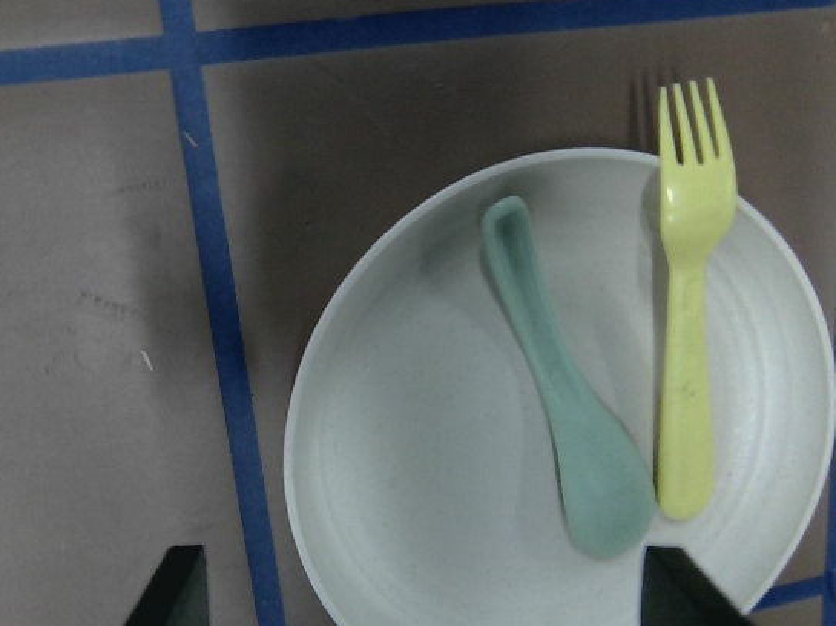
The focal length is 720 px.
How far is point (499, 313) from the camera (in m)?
0.263
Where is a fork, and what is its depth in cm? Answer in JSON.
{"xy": [698, 180], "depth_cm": 22.8}
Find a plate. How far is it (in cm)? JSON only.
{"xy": [439, 556], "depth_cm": 28.4}
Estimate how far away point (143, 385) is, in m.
0.254
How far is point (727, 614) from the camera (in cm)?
11.2
